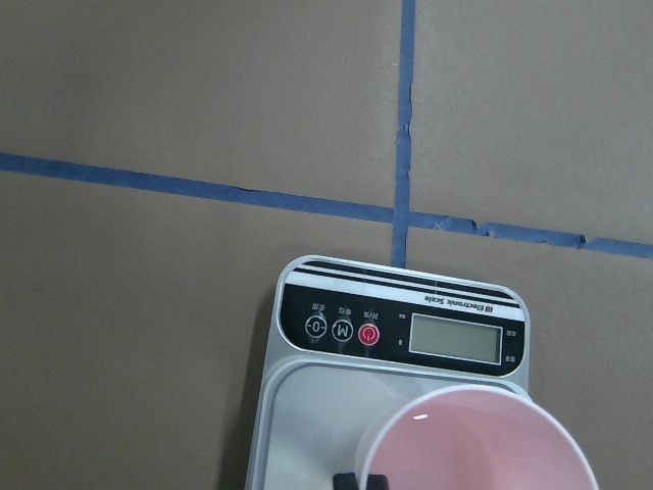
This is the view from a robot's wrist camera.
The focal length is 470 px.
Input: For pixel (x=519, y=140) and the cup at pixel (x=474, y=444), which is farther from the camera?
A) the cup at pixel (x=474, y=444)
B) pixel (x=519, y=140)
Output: B
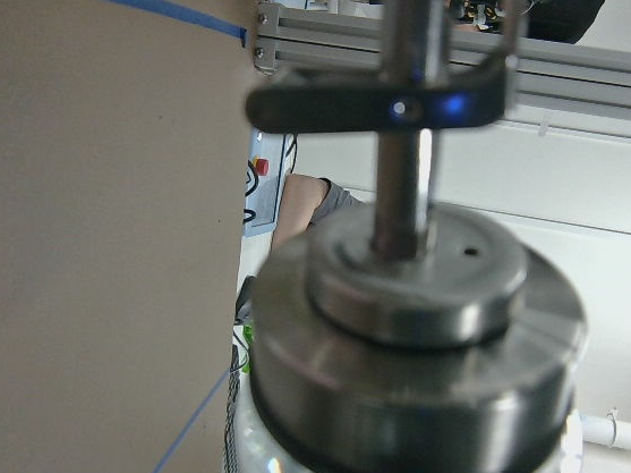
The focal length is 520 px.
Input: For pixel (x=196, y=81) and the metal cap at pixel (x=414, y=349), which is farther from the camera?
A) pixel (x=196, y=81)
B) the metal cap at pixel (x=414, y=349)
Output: A
